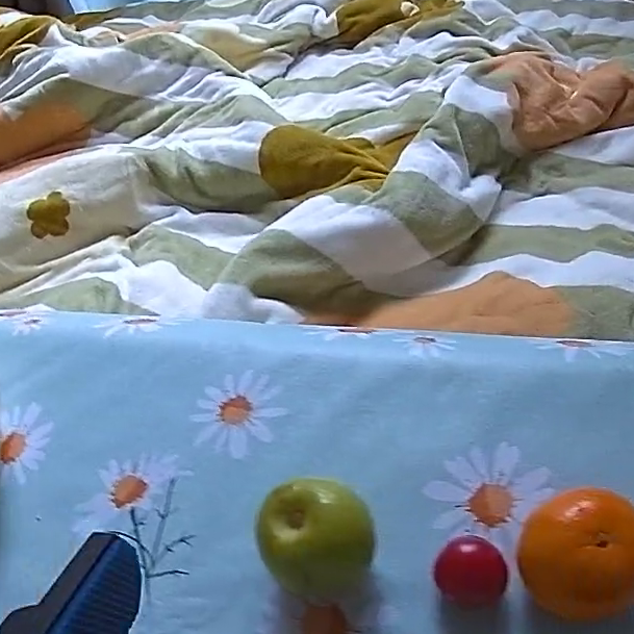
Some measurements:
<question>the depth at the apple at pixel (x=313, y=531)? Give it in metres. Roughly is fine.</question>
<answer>0.25 m</answer>
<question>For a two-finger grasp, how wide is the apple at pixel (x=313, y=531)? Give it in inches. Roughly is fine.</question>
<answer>2 in</answer>
